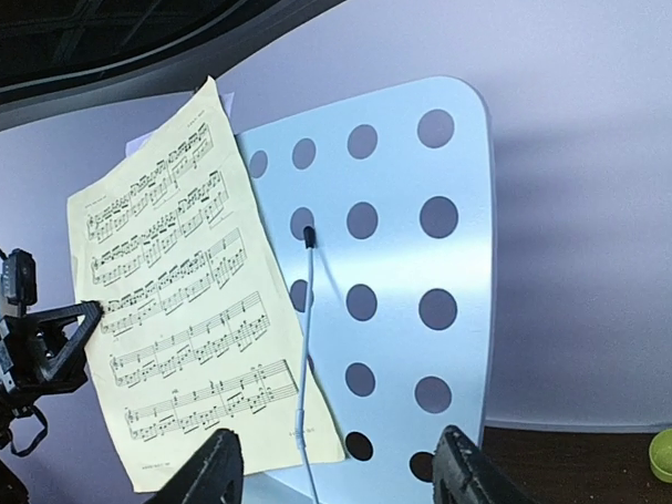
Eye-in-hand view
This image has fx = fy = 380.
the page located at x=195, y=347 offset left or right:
4 in to the left
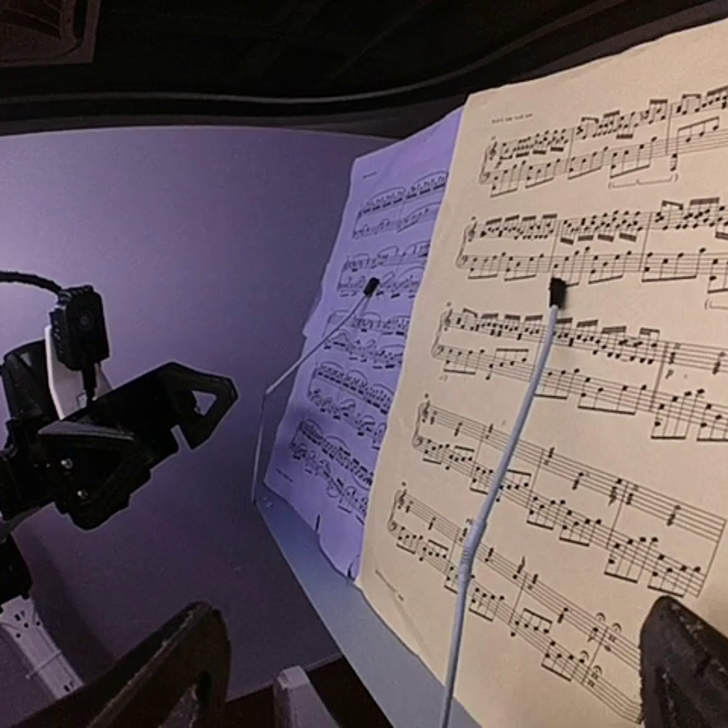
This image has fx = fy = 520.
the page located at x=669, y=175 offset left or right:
3 in to the right
